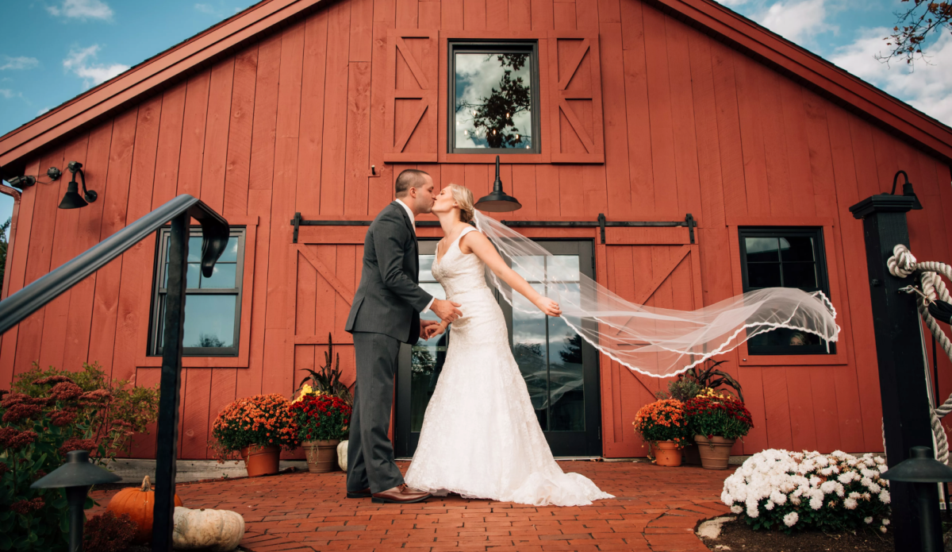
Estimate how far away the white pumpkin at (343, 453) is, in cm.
534.0
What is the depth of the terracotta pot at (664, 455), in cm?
553.1
